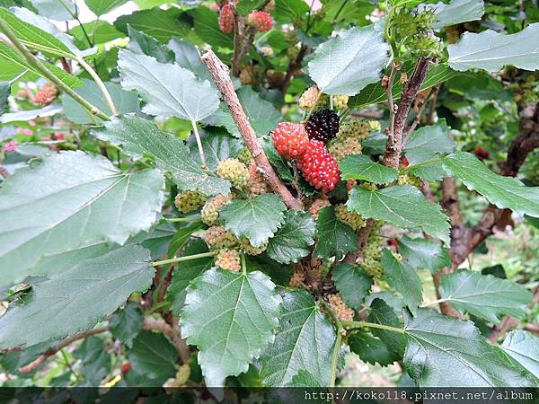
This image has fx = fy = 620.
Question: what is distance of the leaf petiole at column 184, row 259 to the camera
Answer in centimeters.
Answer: 30.3

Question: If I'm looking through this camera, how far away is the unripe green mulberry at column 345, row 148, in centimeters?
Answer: 31.8

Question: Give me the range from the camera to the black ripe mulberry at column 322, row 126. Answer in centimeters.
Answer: 30.9

